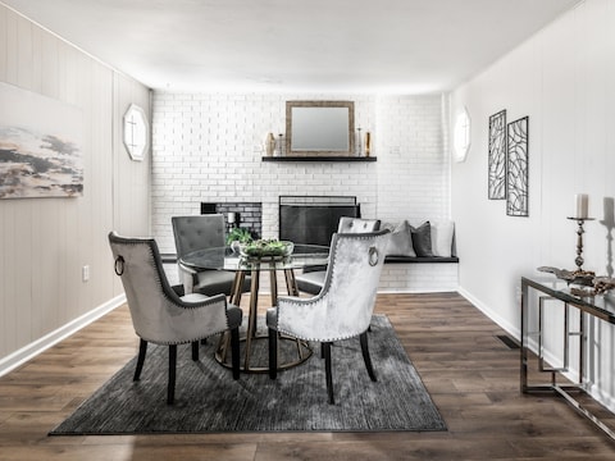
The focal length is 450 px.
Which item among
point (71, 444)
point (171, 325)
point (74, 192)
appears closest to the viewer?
point (71, 444)

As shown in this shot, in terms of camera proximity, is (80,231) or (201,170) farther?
(201,170)

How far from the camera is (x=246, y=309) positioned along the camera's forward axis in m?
4.59

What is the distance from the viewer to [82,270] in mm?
3941

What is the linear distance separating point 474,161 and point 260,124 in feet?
8.47

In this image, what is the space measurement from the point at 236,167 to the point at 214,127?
56 centimetres

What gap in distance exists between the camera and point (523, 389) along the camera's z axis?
261 centimetres

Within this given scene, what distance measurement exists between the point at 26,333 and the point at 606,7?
419 cm

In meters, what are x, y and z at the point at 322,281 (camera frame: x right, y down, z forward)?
(0.11, 0.39, 3.46)

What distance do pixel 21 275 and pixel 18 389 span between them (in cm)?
82

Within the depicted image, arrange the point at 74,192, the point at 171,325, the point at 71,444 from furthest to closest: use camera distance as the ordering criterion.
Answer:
the point at 74,192, the point at 171,325, the point at 71,444

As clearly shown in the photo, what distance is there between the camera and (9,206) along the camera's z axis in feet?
9.83

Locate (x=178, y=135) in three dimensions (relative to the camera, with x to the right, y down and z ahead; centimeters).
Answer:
(-159, -118, 560)

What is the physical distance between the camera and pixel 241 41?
3.62 meters

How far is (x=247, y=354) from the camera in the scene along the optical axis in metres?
2.93

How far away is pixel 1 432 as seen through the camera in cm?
220

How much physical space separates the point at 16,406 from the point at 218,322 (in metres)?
1.16

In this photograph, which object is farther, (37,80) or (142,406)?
(37,80)

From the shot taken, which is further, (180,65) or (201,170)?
(201,170)

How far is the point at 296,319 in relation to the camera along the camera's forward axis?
2.54 m

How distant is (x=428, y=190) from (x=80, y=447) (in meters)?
4.67

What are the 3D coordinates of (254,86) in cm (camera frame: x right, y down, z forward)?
(-61, -164, 516)

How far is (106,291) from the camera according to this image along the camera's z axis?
14.6ft
